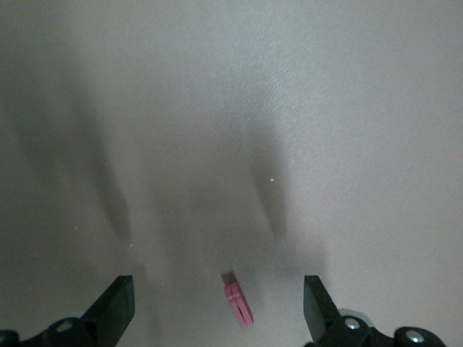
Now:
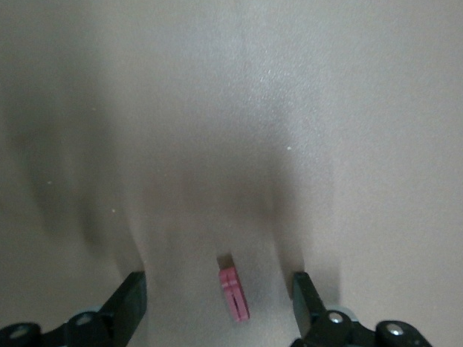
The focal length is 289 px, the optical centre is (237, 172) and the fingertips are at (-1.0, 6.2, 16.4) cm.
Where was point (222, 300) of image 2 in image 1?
[229, 310]
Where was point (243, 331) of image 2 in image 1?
[249, 333]
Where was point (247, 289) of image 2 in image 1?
[250, 297]
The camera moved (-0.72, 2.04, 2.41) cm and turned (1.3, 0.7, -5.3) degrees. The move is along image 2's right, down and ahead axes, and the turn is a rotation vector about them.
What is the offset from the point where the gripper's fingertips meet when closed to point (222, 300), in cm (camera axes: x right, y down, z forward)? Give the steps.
Same point in image 1: (229, 310)
Lens distortion: small
With the camera's turn undone = (229, 310) rotated by (-1.3, -0.7, 5.3) degrees = (212, 317)
Parallax in y = 317 - 300 = 17 px
Pixels from centre = 317 - 172 = 145 px
Depth = (focal length * move down - pixels from centre * move ahead) / parallax = (289 * 2.04 - 145 * 2.41) / 17 = (589.56 - 349.45) / 17 = 240.11 / 17 = 14.1 cm
Right of the camera = (x - centre x) * depth / focal length = (222 - 237) * 14.1 / 289 = -0.7 cm
Down from the camera = (y - centre y) * depth / focal length = (300 - 172) * 14.1 / 289 = 6.2 cm
Offset = (right, down, depth) - fingertips = (-0.7, 6.2, 14.1) - (-1.0, 6.2, 16.4) = (0.3, 0.0, -2.3) cm
Between the fingers? yes
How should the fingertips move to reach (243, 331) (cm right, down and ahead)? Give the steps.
Same point in image 1: (249, 333)
Lens distortion: small
With the camera's turn undone = (249, 333) rotated by (-1.3, -0.7, 5.3) degrees = (230, 342)
Parallax in x = 230 - 243 = -13 px
Pixels from centre = 230 - 237 = -7 px
Depth = (focal length * move right - pixels from centre * move ahead) / parallax = (289 * (-0.72) - (-7) * 2.41) / (-13) = (-208.08 - (-16.87)) / (-13) = -191.21 / (-13) = 14.7 cm
Right of the camera = (x - centre x) * depth / focal length = (243 - 237) * 14.7 / 289 = 0.3 cm
Down from the camera = (y - centre y) * depth / focal length = (331 - 172) * 14.7 / 289 = 8.1 cm
Offset = (right, down, depth) - fingertips = (0.3, 8.1, 14.7) - (-1.0, 6.2, 16.4) = (1.3, 1.9, -1.7) cm
Between the fingers? maybe
